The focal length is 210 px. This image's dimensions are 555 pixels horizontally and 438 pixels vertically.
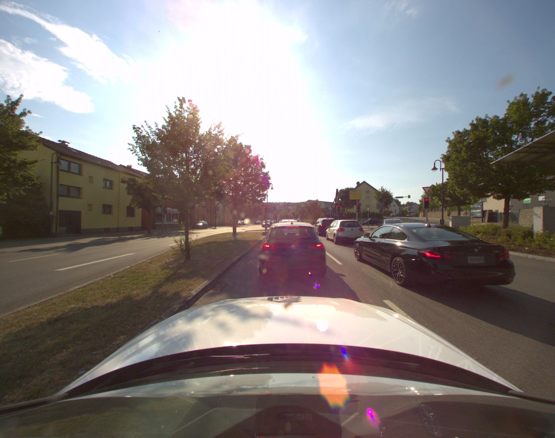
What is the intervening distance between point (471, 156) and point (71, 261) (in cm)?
2090

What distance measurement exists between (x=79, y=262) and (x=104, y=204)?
19.0 m

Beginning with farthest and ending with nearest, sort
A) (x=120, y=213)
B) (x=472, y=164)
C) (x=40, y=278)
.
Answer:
(x=120, y=213) > (x=472, y=164) > (x=40, y=278)

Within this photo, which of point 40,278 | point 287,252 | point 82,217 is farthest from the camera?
point 82,217

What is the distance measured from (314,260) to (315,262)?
3.3 inches

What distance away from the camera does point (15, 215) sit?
1559 centimetres

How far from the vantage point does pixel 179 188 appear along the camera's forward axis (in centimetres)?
630

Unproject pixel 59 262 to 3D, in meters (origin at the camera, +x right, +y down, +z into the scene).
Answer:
(-8.35, 1.65, 7.83)

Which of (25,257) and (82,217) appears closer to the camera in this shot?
(25,257)

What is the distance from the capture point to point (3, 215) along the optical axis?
14.7 meters

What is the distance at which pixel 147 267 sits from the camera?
611cm

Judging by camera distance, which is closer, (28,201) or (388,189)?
(28,201)

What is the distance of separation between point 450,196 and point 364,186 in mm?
46232

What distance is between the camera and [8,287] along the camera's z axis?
4748 mm

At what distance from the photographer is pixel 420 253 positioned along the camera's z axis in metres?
4.12

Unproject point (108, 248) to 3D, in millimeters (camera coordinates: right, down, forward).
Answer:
(-9889, 1716, 11856)

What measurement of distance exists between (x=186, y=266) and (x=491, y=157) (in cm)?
1943

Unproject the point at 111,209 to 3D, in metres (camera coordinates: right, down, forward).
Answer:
(-19.13, -0.91, 23.40)

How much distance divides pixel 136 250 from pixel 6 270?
14.2 feet

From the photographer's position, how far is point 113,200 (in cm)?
2349

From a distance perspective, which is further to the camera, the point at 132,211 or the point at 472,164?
the point at 132,211

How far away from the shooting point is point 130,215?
26810 mm

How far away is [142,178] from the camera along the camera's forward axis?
90.9 feet
